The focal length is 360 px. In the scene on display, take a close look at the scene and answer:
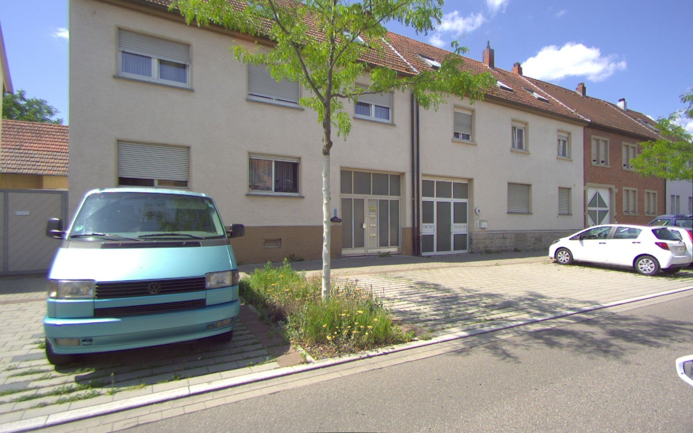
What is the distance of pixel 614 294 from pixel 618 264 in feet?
20.1

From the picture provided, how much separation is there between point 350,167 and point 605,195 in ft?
63.7

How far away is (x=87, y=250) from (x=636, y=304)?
889cm

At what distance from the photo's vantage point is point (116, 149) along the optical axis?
939cm

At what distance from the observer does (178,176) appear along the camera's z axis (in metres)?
10.2

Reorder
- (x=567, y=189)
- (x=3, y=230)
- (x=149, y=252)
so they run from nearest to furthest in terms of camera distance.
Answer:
(x=149, y=252) < (x=3, y=230) < (x=567, y=189)

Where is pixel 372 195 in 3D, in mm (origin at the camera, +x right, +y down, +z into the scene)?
(895, -870, 13784)

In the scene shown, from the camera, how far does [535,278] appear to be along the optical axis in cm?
916

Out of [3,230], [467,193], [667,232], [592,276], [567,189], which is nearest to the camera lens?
[3,230]

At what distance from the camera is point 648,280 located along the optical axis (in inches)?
373

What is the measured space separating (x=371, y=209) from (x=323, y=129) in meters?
8.70

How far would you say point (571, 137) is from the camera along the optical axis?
2088cm

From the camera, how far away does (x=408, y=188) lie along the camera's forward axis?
14.4 m

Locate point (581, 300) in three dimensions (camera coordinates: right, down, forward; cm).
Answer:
(459, 154, 702)

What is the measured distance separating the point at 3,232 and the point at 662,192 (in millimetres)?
37270

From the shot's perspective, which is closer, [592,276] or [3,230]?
[3,230]

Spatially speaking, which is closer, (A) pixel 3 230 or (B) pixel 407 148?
(A) pixel 3 230

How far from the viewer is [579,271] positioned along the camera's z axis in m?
10.7

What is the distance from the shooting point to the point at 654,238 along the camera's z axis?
10.6m

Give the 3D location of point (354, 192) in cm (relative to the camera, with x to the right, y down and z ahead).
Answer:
(20, -95, 1336)

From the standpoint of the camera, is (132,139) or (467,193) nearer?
(132,139)

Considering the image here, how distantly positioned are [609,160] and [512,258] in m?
15.2

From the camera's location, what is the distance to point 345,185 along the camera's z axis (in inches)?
519
